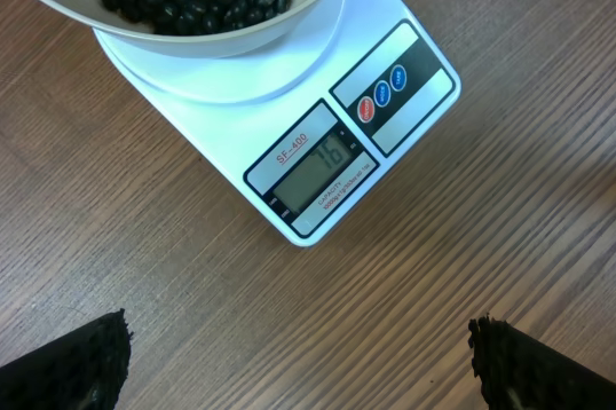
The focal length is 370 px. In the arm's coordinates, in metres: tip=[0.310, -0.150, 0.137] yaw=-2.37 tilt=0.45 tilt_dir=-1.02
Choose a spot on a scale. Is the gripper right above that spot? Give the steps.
Scale: pixel (305, 112)
Going straight down, the gripper lands at: (284, 251)
Offset right in the picture ≈ 0.011 m
Offset up in the picture ≈ 0.086 m
Picture right, in the arm's axes = (cos(yaw), sin(yaw)) = (cos(-2.37), sin(-2.37)) = (-0.717, -0.697)
Picture up, in the arm's axes = (-sin(yaw), cos(yaw)) = (0.697, -0.717)
Move = offset right · picture right + offset up · picture up = 0.011 · (-0.717, -0.697) + 0.086 · (0.697, -0.717) = (0.052, -0.069) m
Goal = tip + move = (0.310, -0.150) + (0.052, -0.069) = (0.362, -0.219) m
Distance to move = √(0.052² + (-0.069)²) = 0.086 m
Lined up (within 0.02 m)? 0.086 ≥ 0.02, so no
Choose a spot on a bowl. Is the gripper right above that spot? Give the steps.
Bowl: pixel (226, 44)
Going straight down, the gripper lands at: (284, 251)
Offset right in the picture ≈ -0.026 m
Offset up in the picture ≈ 0.094 m
Picture right, in the arm's axes = (cos(yaw), sin(yaw)) = (cos(-2.37), sin(-2.37)) = (-0.717, -0.697)
Picture up, in the arm's axes = (-sin(yaw), cos(yaw)) = (0.697, -0.717)
Move = offset right · picture right + offset up · picture up = -0.026 · (-0.717, -0.697) + 0.094 · (0.697, -0.717) = (0.084, -0.049) m
Goal = tip + move = (0.310, -0.150) + (0.084, -0.049) = (0.394, -0.199) m
Distance to move = √(0.084² + (-0.049)²) = 0.097 m
Lined up (within 0.02 m)? 0.097 ≥ 0.02, so no
